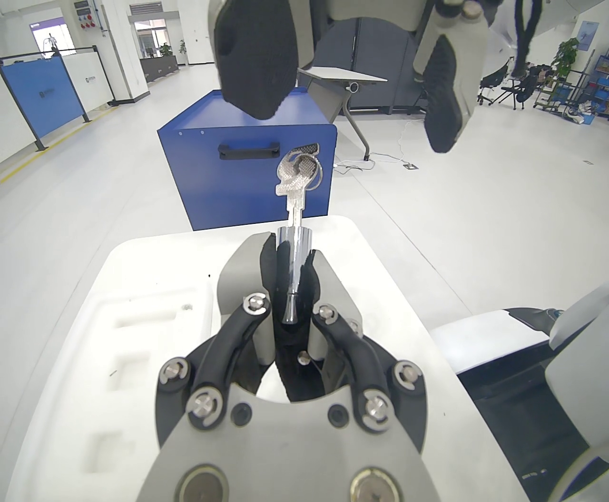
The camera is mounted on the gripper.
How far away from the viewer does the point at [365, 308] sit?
40.5 centimeters
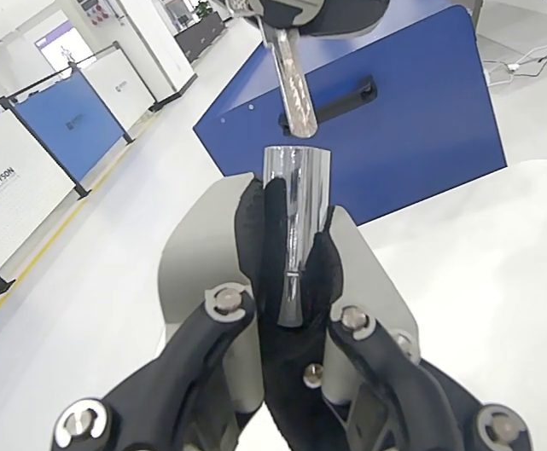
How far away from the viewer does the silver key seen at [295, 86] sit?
11.5 centimeters
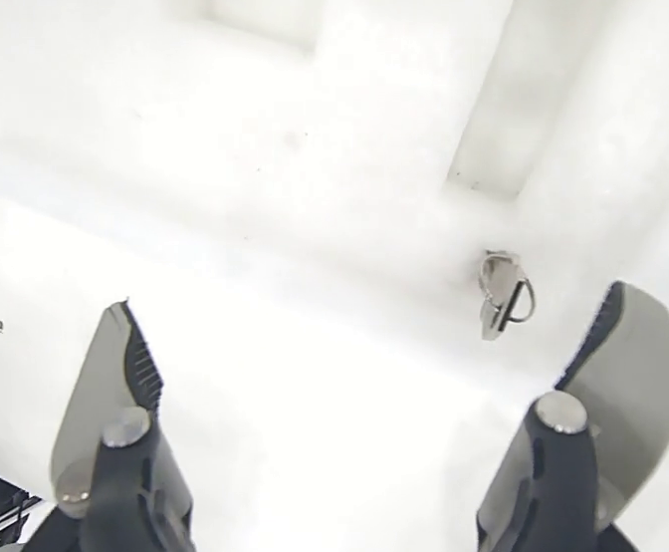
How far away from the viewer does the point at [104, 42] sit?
15.2 centimeters
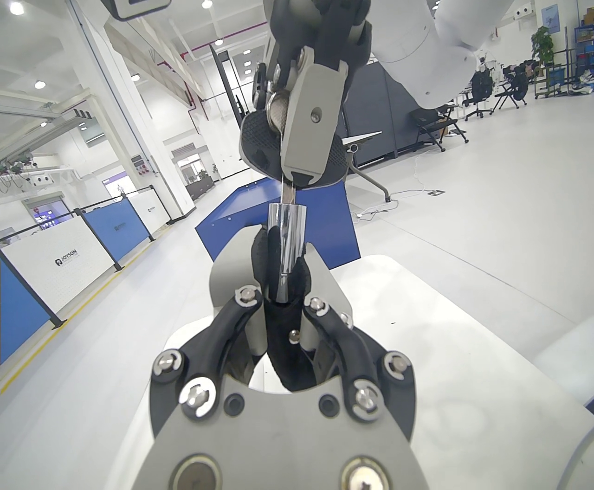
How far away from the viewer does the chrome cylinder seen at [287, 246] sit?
11.4 centimeters
